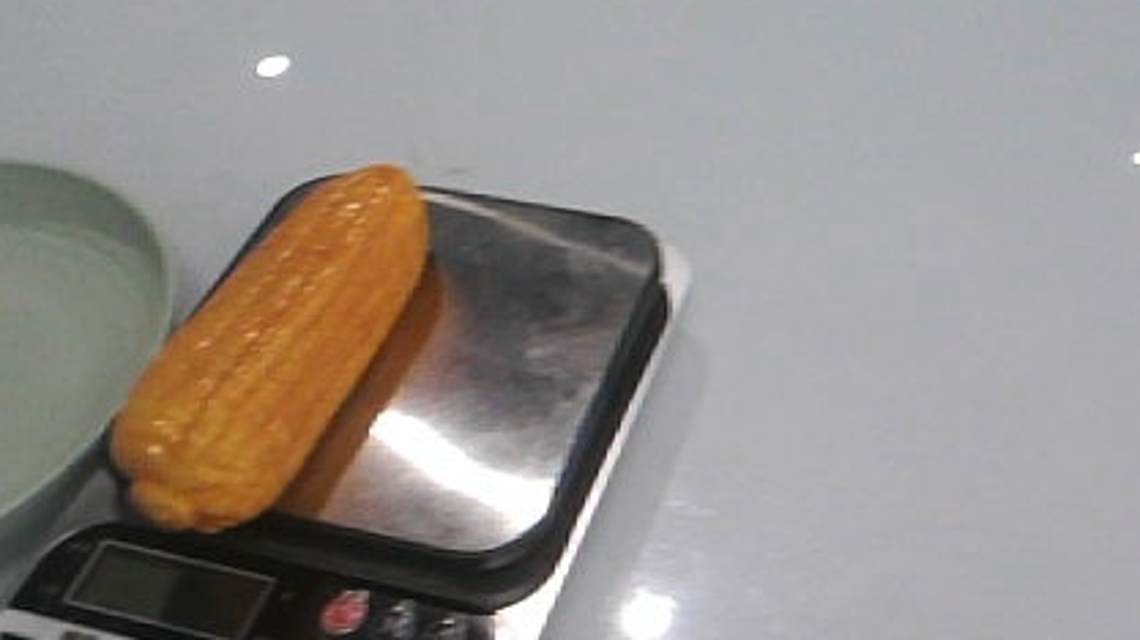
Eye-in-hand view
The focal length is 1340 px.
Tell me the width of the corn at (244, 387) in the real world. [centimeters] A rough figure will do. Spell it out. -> Four centimetres.
